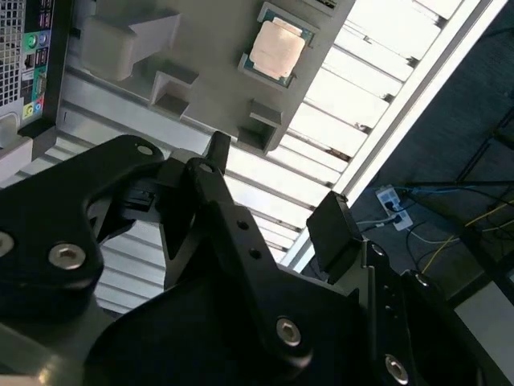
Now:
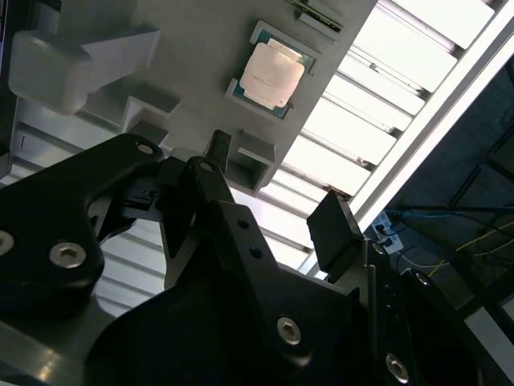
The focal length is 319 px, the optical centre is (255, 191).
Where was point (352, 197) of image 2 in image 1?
[351, 158]
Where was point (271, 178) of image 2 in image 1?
[279, 143]
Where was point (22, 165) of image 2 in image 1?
[63, 137]
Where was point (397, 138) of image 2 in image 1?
[389, 103]
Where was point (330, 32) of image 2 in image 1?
[326, 9]
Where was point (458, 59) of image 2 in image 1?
[441, 29]
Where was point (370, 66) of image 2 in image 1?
[364, 38]
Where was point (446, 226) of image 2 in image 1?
[455, 201]
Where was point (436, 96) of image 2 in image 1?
[423, 64]
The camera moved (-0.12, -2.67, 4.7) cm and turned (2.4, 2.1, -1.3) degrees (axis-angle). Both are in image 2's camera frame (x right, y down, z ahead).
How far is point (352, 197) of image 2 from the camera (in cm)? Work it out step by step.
Match in image 1: (351, 158)
Lens distortion: small
With the camera's turn undone = (351, 158) rotated by (-2.4, -2.1, 1.3) degrees = (339, 174)
Shift in y = 174 − 197 = -23 px
Pixels from centre = 174 − 191 = -17 px
Depth = (focal length × move down − pixels from centre × move ahead) / shift = (319 × (-2.67) − (-17) × 4.7) / (-23) = (-851.73 − (-79.9)) / (-23) = -771.83 / (-23) = 33.6 cm
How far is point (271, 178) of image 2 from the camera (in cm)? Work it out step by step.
Match in image 1: (279, 143)
Lens distortion: small
With the camera's turn undone = (279, 143) rotated by (-2.4, -2.1, 1.3) degrees = (268, 157)
Shift in y = 157 − 178 = -21 px
Pixels from centre = 157 − 191 = -34 px
Depth = (focal length × move down − pixels from centre × move ahead) / shift = (319 × (-2.67) − (-34) × 4.7) / (-21) = (-851.73 − (-159.8)) / (-21) = -691.93 / (-21) = 32.9 cm
